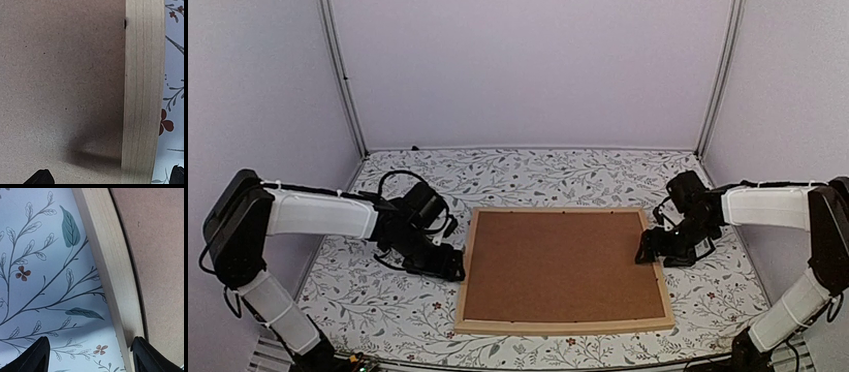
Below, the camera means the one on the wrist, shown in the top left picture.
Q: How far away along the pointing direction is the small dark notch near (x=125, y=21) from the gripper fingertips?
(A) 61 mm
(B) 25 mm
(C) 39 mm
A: (B) 25 mm
